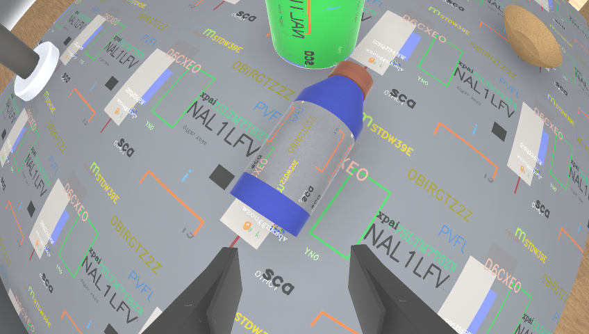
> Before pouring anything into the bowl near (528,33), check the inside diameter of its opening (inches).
about 3.5 inches
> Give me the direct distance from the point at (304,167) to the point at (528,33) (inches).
about 13.4 inches
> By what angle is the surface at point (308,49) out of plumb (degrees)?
about 0°
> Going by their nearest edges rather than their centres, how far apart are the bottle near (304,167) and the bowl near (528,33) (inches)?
about 7.5 inches
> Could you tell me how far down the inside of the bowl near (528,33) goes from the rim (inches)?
about 1.0 inches
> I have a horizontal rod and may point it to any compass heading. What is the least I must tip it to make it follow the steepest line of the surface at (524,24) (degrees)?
about 49°
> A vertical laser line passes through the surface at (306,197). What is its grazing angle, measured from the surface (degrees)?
about 42°
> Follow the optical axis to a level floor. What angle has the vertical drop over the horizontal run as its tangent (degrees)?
about 74°
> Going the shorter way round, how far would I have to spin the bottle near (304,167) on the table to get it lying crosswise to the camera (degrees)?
about 57°
